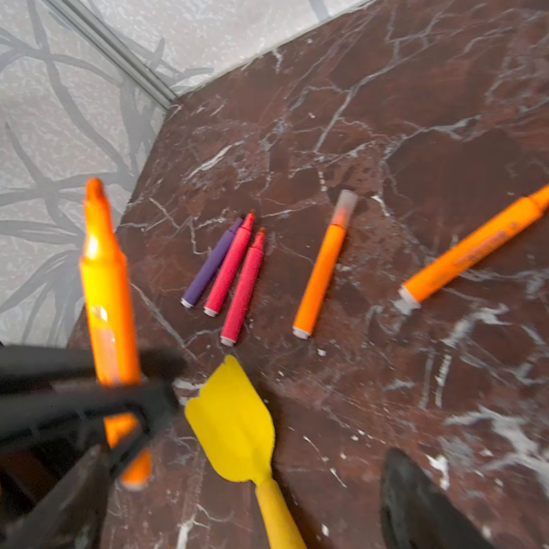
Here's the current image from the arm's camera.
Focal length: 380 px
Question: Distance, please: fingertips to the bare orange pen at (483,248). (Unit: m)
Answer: 0.236

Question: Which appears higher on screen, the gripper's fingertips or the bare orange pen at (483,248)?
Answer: the bare orange pen at (483,248)

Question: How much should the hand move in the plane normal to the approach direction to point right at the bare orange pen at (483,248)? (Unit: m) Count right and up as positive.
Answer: [0.168, -0.026]

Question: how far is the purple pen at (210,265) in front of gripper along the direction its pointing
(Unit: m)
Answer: 0.326

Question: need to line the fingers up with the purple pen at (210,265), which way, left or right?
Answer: left

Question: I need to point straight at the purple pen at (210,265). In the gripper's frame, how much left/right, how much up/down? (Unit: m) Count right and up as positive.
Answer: [-0.030, -0.127]

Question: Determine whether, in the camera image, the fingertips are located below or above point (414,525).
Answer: above

